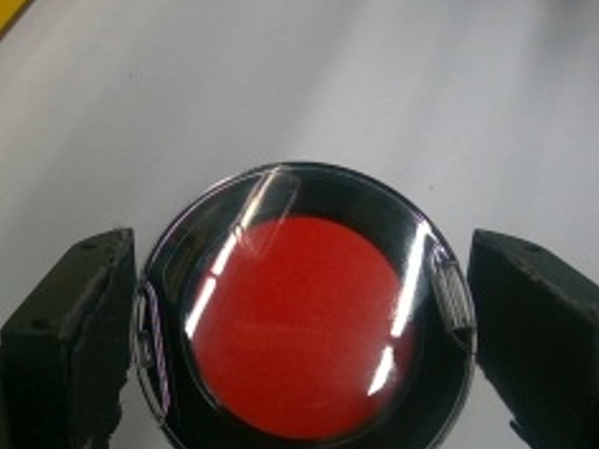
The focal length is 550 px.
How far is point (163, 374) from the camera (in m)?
0.083
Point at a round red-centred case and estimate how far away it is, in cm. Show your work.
Location: (300, 333)
Edge pixels: (133, 334), (473, 334)
Apparent size = 473 - 133 = 340 px
True size ≈ 5.3 cm
Distance from the camera = focal length * true size / apparent size = 550 * 5.3 / 340 = 8.6 cm
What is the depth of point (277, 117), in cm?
22.5
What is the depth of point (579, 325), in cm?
7.0
